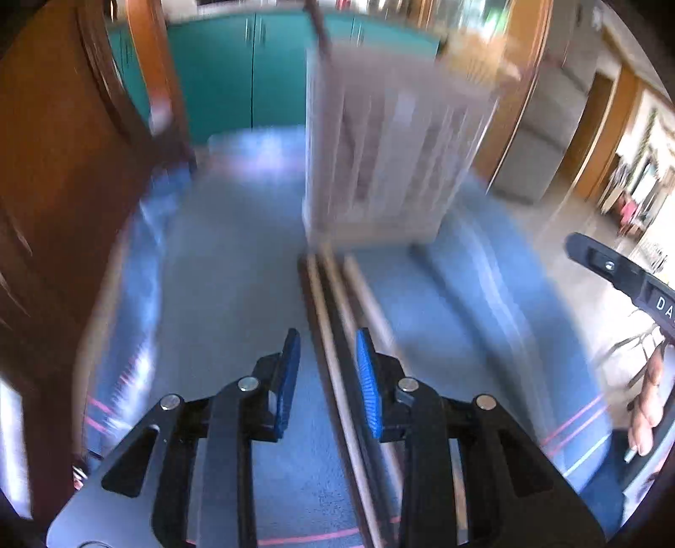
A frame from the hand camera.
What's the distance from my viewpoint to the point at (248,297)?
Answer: roughly 0.182 m
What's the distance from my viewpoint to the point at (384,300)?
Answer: roughly 0.195 m
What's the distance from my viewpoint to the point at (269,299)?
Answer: roughly 0.185 m
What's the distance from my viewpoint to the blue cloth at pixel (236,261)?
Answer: roughly 0.200 m
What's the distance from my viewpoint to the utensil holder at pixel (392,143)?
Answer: roughly 0.159 m
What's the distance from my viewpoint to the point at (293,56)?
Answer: roughly 0.823 m
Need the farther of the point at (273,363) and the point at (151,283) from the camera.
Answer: the point at (151,283)
